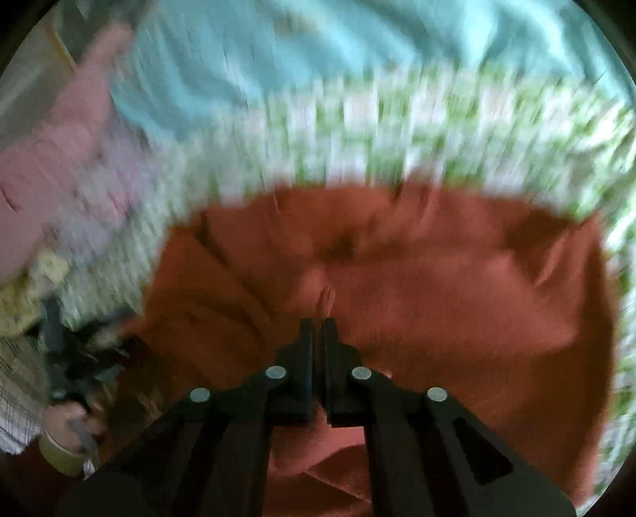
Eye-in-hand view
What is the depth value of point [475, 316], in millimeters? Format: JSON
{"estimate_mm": 116}

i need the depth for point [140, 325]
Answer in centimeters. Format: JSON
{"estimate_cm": 21.0}

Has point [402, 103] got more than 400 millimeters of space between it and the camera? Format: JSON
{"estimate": false}

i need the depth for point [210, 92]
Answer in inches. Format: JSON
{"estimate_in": 13.4}

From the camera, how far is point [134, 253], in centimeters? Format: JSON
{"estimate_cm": 35.4}

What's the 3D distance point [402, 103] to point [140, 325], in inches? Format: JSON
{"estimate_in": 14.7}

